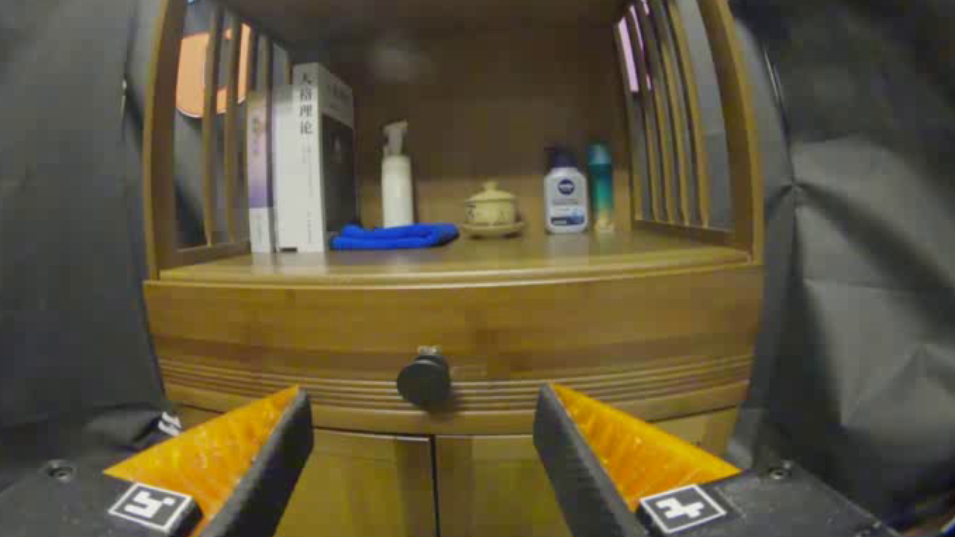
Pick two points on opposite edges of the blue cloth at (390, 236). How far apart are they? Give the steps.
Physical size ~ 15.8 cm
Edges: (334, 236), (455, 236)
Size in pixels = 455 - 334 = 121 px
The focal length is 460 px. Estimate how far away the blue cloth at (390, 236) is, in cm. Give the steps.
Distance = focal length * physical size / size in pixels = 460 * 15.8 / 121 = 60.1 cm
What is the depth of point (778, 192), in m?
0.907
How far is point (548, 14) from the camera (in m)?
0.631
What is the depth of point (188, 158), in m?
1.024
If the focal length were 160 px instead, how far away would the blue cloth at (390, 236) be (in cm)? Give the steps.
Distance = focal length * physical size / size in pixels = 160 * 15.8 / 121 = 20.9 cm
